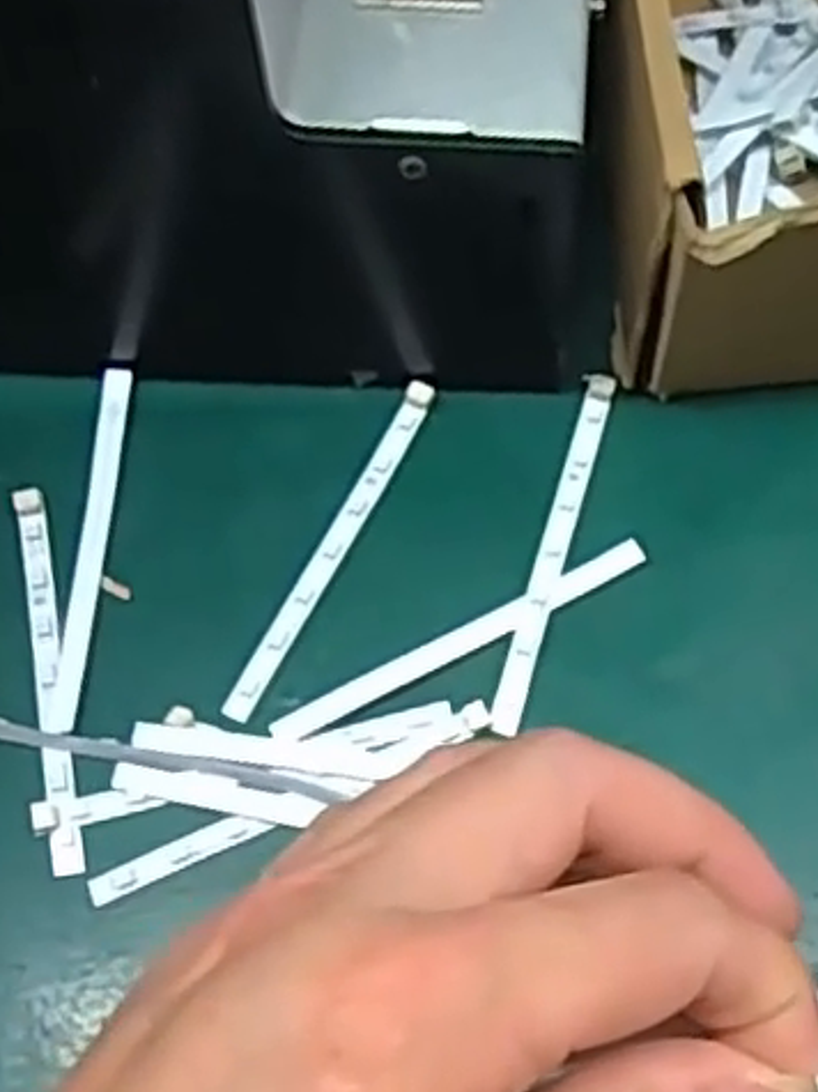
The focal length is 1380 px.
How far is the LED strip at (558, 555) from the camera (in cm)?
30.1
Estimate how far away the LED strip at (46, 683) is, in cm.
29.6
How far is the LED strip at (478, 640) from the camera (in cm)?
29.5
